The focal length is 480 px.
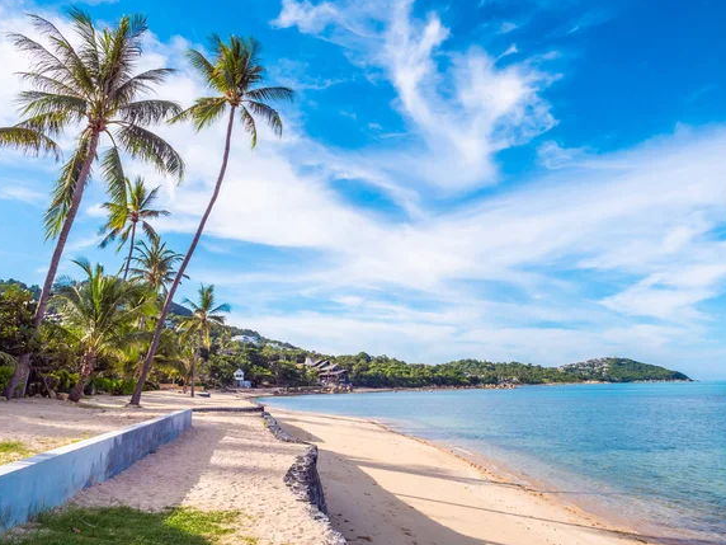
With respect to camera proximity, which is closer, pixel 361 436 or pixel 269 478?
pixel 269 478

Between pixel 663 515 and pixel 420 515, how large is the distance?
21.4 feet

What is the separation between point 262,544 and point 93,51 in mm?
15890

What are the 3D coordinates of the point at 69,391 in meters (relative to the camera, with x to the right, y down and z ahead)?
(-12.60, 5.13, 20.89)

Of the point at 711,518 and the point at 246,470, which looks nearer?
the point at 246,470

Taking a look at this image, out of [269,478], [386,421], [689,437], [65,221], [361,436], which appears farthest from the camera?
[386,421]

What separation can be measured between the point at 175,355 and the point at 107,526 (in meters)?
32.1

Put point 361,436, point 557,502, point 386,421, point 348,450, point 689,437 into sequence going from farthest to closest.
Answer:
point 386,421
point 689,437
point 361,436
point 348,450
point 557,502

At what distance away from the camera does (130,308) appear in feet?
68.7

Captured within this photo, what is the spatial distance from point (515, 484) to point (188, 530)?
11761 mm

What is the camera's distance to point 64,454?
5.51 metres

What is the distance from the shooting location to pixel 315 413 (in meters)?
36.8

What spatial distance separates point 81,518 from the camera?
4.89m

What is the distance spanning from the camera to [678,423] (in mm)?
34989

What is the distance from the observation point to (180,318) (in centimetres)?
4493

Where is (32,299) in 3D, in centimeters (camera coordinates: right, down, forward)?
(-1165, 95, 1719)

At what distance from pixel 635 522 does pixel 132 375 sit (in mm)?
31230

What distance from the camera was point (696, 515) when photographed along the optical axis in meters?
11.4

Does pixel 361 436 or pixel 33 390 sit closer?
pixel 33 390

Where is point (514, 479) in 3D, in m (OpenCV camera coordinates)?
(4.73, 6.46, 15.03)

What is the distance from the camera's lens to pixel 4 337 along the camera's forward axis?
15171mm

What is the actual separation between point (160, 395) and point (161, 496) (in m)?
27.9

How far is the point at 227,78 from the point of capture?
1797cm
